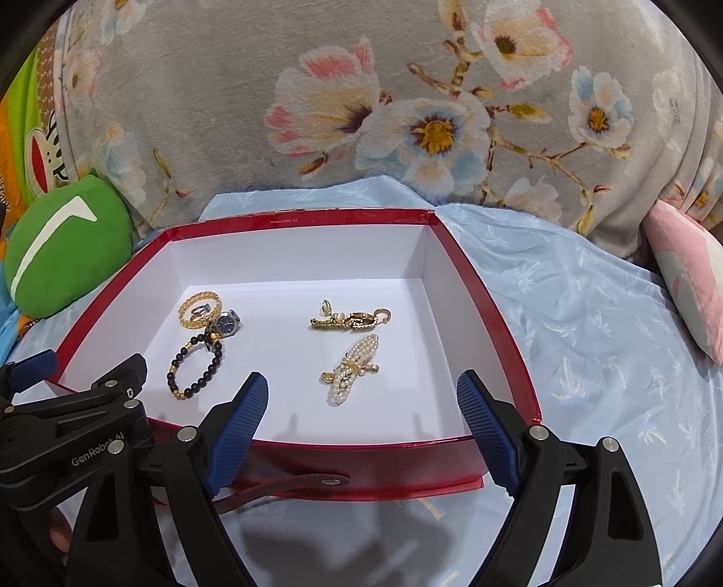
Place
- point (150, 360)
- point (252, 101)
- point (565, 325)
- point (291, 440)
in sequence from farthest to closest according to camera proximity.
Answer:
1. point (252, 101)
2. point (565, 325)
3. point (150, 360)
4. point (291, 440)

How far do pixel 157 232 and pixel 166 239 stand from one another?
0.278m

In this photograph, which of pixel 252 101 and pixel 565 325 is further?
pixel 252 101

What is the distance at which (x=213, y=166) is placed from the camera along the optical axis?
0.395 metres

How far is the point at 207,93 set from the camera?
0.293 meters

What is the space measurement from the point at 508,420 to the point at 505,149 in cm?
44.7

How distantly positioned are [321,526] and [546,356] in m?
0.239

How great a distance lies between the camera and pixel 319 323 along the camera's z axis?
0.897 feet

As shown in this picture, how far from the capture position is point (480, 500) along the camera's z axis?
0.138 meters

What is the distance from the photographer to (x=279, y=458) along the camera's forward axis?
10.4 centimetres

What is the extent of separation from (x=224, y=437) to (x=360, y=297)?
253 mm

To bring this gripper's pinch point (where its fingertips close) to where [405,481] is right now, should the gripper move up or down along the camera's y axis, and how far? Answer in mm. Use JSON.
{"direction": "down", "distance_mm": 61}

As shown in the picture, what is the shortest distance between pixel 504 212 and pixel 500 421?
1.498 feet

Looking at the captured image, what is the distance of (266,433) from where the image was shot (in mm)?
184

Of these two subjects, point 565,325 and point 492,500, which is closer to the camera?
point 492,500

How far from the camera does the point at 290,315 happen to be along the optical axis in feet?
0.954

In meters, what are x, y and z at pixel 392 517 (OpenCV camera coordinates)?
(0.018, 0.132, 0.136)

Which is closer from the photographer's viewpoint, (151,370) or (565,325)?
(151,370)

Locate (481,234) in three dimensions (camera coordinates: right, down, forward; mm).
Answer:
(169, -99, 370)

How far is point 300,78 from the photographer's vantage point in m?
0.296

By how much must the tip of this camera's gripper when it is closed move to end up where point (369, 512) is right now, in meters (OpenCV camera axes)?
(0.003, 0.093, 0.010)

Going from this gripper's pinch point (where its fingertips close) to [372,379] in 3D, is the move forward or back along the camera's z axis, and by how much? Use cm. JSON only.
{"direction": "forward", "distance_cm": 9.7}

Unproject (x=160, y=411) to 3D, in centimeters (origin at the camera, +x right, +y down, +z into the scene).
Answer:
(-17.9, 9.5, 18.7)

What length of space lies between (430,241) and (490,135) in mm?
241

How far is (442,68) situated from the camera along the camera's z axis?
0.276m

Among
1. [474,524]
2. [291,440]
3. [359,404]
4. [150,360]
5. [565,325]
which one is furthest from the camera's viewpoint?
[565,325]

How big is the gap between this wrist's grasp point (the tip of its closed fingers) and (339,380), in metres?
0.095
